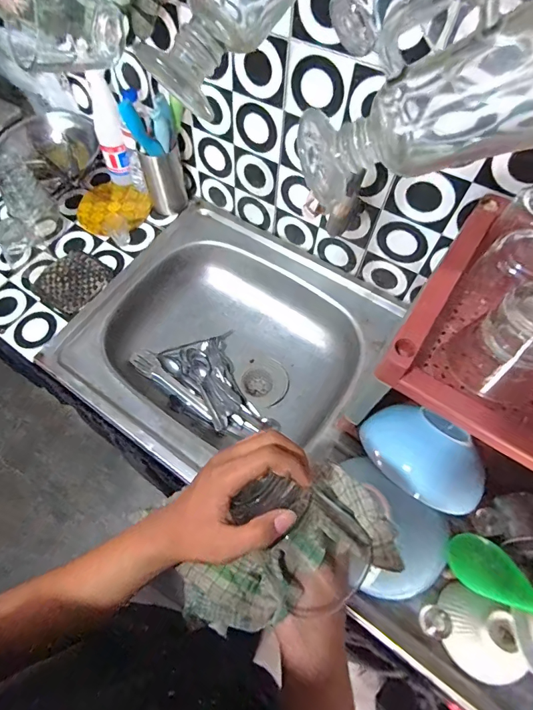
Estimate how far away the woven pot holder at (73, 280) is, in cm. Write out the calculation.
Opposite edges: (46, 305), (95, 258)
Real size: about 14.9 cm
Apparent size = sqrt((95 - 46)^2 + (305 - 258)^2) = 68 px
Focal length: about 400 px
Depth = focal length * real size / apparent size = 400 * 14.9 / 68 = 87.6 cm
